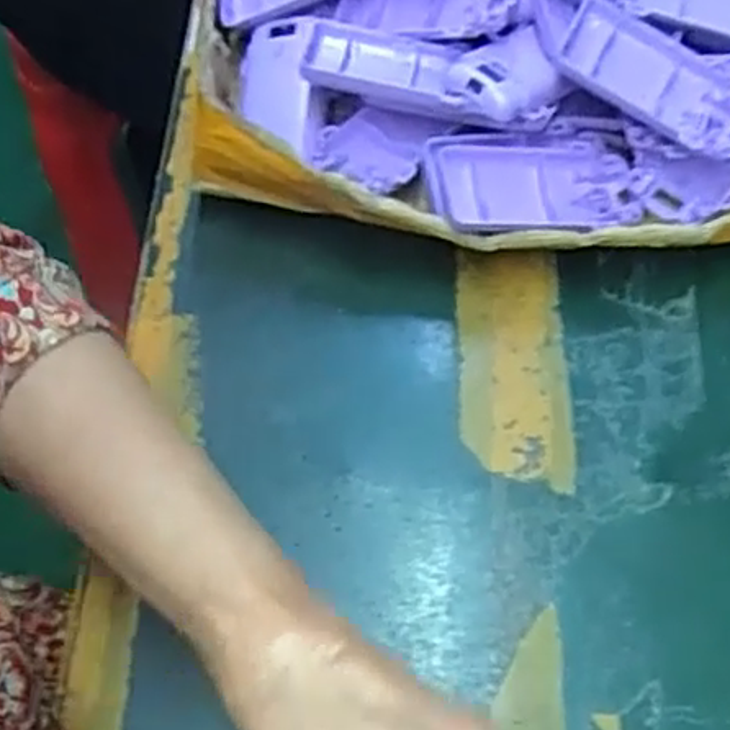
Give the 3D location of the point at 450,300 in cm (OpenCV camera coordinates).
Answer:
(4.2, -3.1, 48.8)

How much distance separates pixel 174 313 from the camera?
0.50 metres

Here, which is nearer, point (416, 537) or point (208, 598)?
point (208, 598)

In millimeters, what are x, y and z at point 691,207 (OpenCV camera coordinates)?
(157, -76, 479)

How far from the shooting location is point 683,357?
0.46 meters

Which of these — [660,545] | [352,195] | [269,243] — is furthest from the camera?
[269,243]

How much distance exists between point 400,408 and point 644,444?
0.361 ft

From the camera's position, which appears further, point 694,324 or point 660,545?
point 694,324

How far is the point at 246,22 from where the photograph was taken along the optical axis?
53.2 cm

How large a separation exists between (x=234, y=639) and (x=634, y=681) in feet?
0.59

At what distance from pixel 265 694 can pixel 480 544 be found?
16.4 cm

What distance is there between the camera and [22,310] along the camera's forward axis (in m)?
0.36

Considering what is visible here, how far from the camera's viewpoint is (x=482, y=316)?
1.568 ft

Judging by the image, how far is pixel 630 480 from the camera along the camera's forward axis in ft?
1.42

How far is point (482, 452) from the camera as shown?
0.45 m

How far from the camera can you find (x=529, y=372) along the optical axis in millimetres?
466

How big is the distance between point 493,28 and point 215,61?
13.7cm

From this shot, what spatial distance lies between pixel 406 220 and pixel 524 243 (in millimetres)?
55

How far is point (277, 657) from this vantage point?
290mm

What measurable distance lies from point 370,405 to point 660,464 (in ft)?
0.43

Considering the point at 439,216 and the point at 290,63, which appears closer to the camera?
the point at 439,216

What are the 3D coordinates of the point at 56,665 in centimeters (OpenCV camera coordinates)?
(-12.6, 12.3, 42.5)

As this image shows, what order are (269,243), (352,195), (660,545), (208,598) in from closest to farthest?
1. (208,598)
2. (660,545)
3. (352,195)
4. (269,243)
